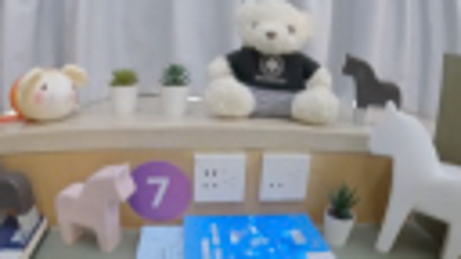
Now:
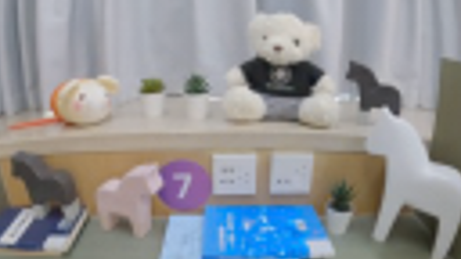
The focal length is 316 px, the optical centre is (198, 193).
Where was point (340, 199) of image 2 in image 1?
[340, 206]
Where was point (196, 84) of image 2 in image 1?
[175, 75]
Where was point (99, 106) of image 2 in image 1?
[62, 98]
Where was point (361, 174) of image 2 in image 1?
[362, 178]
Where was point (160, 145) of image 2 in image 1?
[132, 144]
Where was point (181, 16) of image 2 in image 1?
[158, 9]
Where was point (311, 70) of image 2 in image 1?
[306, 62]
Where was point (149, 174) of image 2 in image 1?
[118, 176]
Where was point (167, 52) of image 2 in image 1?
[141, 47]
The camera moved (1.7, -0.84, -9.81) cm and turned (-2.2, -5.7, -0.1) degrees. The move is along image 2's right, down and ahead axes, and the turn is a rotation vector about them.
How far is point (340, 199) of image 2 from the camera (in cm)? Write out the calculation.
Same point in image 1: (340, 206)
Lens distortion: too large to triangulate
Estimated depth ≈ 59.8 cm
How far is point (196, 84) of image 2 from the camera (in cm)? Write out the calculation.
Same point in image 1: (175, 75)
Lens distortion: too large to triangulate
Estimated depth ≈ 65.7 cm
